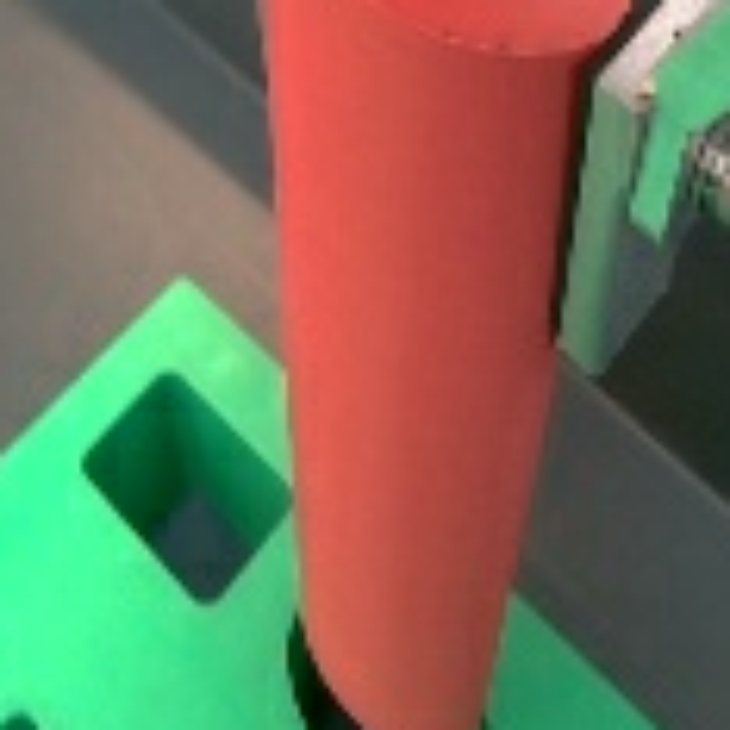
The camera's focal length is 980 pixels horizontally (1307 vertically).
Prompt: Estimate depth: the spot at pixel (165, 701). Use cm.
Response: Somewhere near 23.9 centimetres.

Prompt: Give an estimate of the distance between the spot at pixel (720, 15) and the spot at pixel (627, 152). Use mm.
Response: 16 millimetres

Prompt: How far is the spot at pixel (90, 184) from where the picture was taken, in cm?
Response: The spot at pixel (90, 184) sits about 38.8 centimetres away.

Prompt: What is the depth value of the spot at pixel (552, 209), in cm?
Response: The depth is 12.8 centimetres.

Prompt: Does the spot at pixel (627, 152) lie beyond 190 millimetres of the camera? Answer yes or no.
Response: No

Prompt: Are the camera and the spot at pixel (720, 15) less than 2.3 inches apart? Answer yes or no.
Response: No

